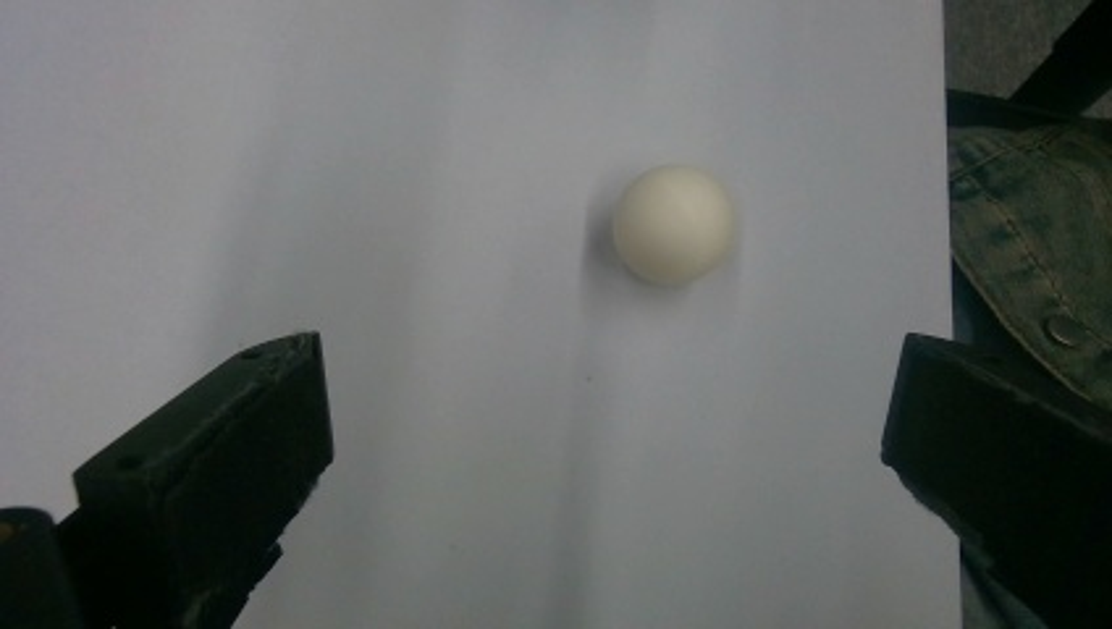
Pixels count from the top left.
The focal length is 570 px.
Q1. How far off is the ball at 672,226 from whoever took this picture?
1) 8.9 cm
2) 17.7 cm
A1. 2

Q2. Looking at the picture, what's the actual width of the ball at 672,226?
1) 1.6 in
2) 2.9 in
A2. 1

